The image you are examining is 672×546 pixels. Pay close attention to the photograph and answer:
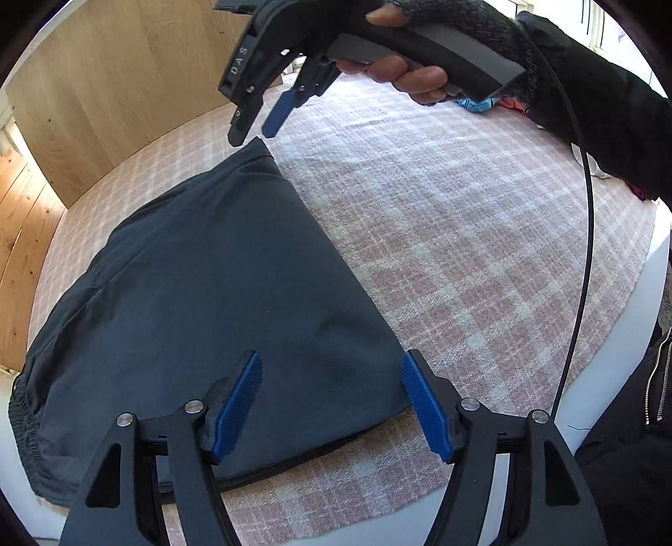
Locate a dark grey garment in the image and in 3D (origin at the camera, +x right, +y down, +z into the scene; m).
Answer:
(210, 294), at (-0.087, 0.007, 0.172)

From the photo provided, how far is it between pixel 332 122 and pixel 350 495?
1.224ft

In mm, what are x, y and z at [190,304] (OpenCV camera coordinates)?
(-104, 14, 170)

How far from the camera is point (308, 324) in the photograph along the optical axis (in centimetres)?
15.2

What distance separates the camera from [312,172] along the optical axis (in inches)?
9.36

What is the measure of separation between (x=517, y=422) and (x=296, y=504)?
5.17 inches

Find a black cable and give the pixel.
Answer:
(589,252)

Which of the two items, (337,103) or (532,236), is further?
(337,103)

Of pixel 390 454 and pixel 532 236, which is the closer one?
pixel 390 454

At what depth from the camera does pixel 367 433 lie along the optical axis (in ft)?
0.440

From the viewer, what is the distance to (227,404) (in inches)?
2.90

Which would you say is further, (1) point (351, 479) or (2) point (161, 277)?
(2) point (161, 277)

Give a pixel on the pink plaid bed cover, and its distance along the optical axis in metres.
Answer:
(462,231), 0.192 metres

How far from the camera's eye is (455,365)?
5.78 inches

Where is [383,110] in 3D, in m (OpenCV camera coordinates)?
(0.070, -0.241, 0.294)

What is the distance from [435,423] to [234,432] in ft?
0.219

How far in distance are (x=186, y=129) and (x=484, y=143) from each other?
1.568 ft

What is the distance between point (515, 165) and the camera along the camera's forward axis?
227 millimetres

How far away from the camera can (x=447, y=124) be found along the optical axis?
0.883 ft

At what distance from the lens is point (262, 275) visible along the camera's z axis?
0.173 meters
